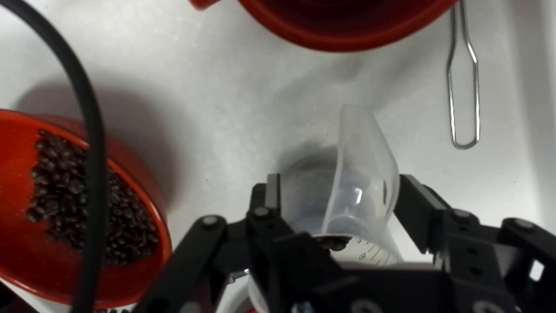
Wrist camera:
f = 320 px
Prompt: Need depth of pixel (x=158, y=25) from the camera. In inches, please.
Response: approx. 7.3 inches

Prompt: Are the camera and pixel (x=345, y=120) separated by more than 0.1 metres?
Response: yes

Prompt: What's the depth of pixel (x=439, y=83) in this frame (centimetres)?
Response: approx. 19.1 centimetres

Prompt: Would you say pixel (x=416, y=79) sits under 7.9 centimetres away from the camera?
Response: no

